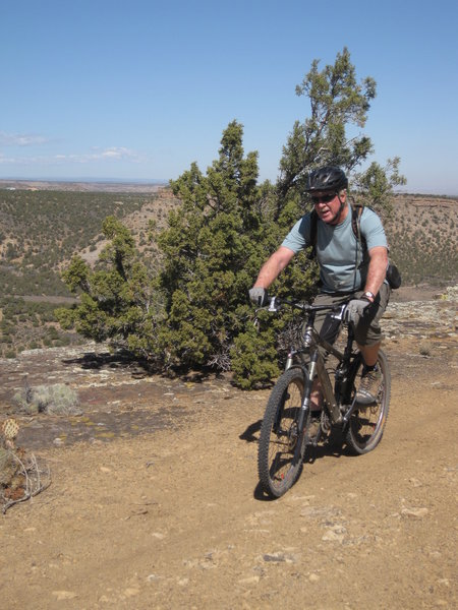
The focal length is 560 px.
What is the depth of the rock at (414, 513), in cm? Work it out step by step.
Opposite edges: (401, 512), (428, 513)
Physical size ≈ 17.5 cm
Size in pixels = sqrt((428 - 401)^2 + (513 - 512)^2) = 27 px
Distance from the camera = focal length * physical size / size in pixels = 560 * 17.5 / 27 = 363.0 cm
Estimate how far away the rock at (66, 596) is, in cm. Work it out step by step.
Opposite edges: (52, 595), (76, 594)
Physical size ≈ 12.6 cm
Size in pixels = sqrt((76 - 52)^2 + (595 - 594)^2) = 24 px
Distance from the camera = focal length * physical size / size in pixels = 560 * 12.6 / 24 = 294.0 cm
